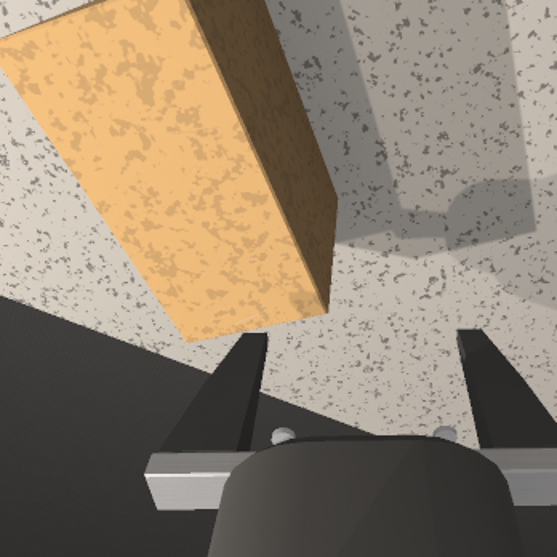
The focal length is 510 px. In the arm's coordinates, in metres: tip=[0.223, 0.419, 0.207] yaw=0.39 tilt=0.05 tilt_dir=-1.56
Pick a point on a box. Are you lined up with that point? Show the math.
Box: pixel (189, 143)
Going straight down, the gripper lands at: (362, 173)
Gap right in the picture ≈ -0.051 m
Gap up in the picture ≈ 0.055 m
Picture right, in the arm's axes = (cos(yaw), sin(yaw)) = (cos(0.39), sin(0.39)) = (0.925, 0.380)
Picture up, in the arm's axes = (-sin(yaw), cos(yaw)) = (-0.380, 0.925)
Move = gap right × picture right + gap up × picture up = -0.051 × (0.925, 0.380) + 0.055 × (-0.380, 0.925) = (-0.068, 0.031) m
Goal = tip + move = (0.223, 0.419) + (-0.068, 0.031) = (0.155, 0.450) m
Length of the move = √((-0.068)² + 0.031²) = 0.075 m
Lined up (within 0.02 m)? 0.075 ≥ 0.02, so no
